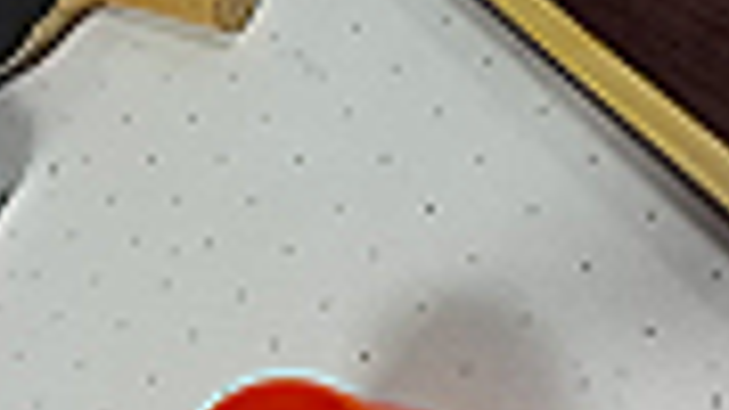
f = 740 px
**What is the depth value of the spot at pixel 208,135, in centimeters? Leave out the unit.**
31.1

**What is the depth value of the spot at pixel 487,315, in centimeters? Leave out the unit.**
24.5

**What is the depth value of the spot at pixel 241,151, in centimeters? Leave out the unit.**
30.2

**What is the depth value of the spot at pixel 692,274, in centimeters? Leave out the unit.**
22.1

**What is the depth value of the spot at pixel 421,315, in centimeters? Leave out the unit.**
25.5

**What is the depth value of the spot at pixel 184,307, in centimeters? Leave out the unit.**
29.7

